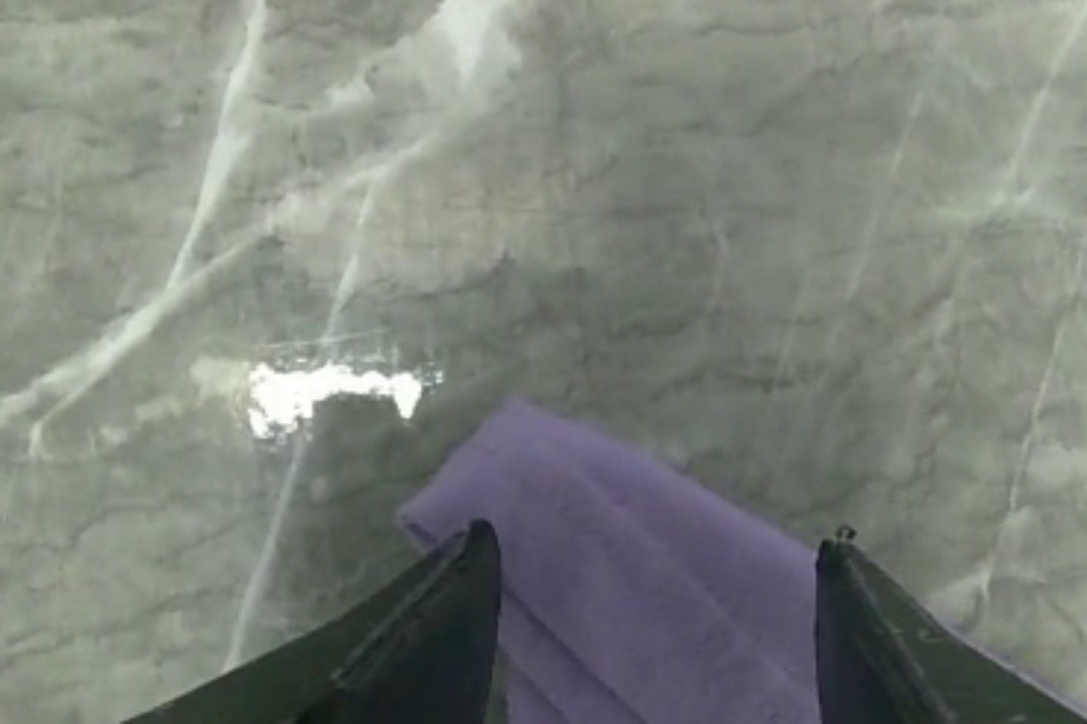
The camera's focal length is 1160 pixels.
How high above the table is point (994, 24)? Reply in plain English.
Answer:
Point (994, 24) is 0 mm above the table.
